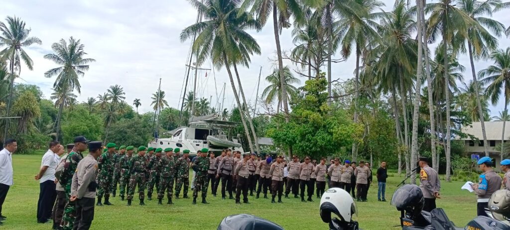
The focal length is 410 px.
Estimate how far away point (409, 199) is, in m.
3.934
